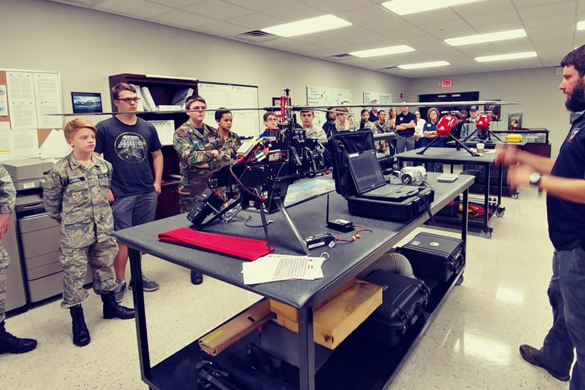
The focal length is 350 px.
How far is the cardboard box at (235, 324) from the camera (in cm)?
170.2
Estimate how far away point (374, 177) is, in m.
1.900
